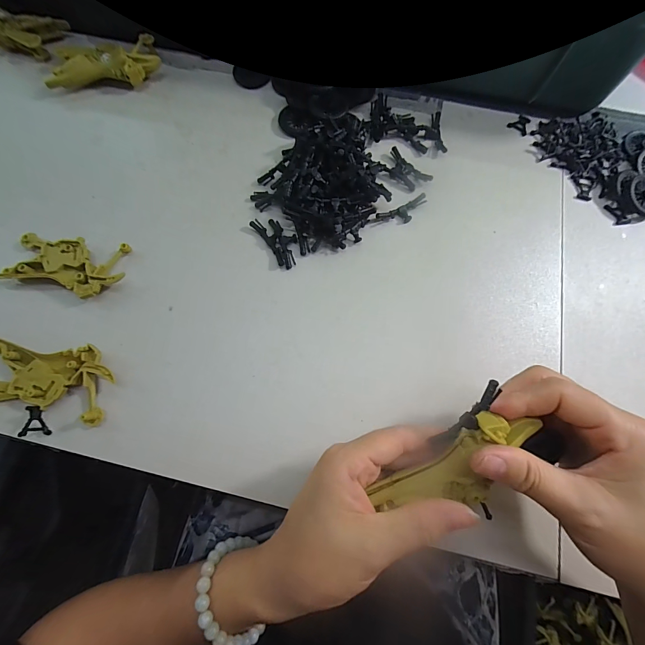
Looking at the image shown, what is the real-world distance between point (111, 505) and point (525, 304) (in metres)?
0.657

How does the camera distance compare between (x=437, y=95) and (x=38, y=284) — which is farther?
(x=437, y=95)

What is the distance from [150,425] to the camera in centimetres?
22.5

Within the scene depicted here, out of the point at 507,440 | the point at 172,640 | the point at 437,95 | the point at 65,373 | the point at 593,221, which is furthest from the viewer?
the point at 437,95

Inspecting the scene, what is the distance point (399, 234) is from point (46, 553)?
0.573m

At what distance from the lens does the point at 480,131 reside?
322 millimetres

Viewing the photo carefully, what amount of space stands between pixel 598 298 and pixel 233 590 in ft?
1.112

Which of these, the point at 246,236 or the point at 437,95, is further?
the point at 437,95

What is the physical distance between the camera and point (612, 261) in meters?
0.280

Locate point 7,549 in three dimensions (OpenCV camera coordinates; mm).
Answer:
(-341, 246, 348)

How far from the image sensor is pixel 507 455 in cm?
15.7

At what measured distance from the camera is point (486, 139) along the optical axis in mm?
320

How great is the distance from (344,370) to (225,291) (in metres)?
0.118

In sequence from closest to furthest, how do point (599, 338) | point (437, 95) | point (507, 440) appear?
point (507, 440) < point (599, 338) < point (437, 95)

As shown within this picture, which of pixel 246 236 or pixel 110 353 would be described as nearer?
pixel 110 353

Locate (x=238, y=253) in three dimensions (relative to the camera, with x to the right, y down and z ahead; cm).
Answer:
(-7.3, -6.0, 27.9)

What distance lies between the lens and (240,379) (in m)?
0.243

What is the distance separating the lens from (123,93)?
12.85 inches

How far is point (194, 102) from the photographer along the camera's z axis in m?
0.327

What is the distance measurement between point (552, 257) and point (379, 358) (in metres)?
0.178

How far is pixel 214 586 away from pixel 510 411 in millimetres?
191

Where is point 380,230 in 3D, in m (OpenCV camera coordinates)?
(0.051, -0.081, 0.285)

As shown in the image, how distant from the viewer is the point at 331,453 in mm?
179
